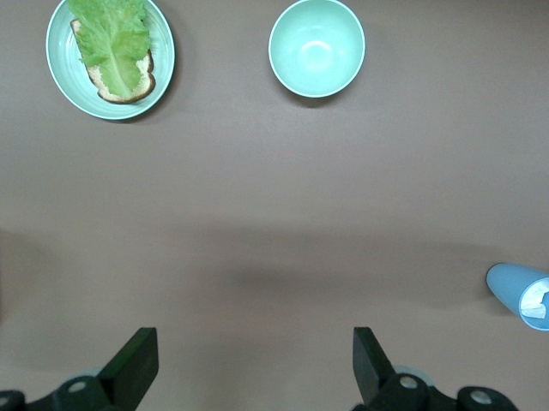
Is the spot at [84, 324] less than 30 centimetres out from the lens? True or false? false
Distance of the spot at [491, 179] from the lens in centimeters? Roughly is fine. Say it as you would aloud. fifty-three centimetres
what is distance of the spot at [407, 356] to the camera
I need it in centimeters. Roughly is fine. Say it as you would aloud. fifty-eight centimetres
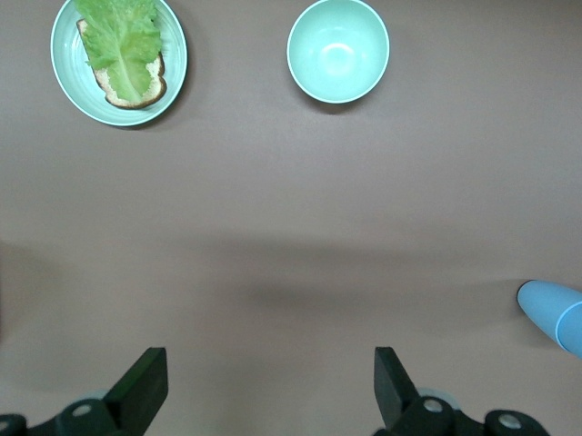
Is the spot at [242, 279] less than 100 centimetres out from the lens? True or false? true
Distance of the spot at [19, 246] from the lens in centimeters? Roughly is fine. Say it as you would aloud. fifty-eight centimetres
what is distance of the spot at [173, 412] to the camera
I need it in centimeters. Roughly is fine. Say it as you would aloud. sixty-two centimetres
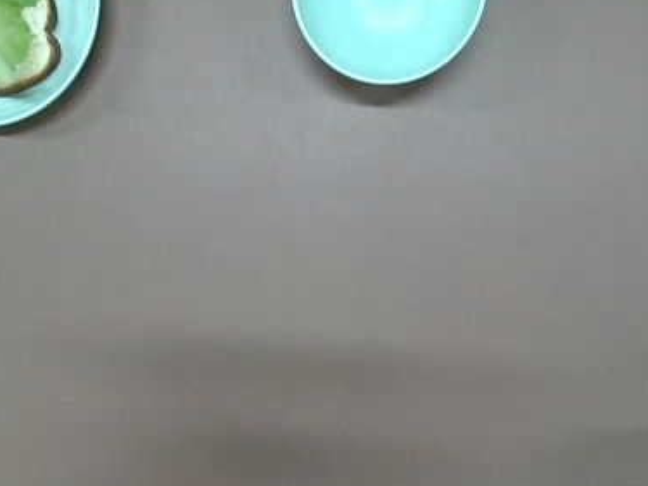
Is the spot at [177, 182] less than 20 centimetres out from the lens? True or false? false
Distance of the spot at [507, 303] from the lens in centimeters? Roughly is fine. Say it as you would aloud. fifty-five centimetres
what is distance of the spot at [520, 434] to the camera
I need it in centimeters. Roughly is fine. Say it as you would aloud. fifty-five centimetres
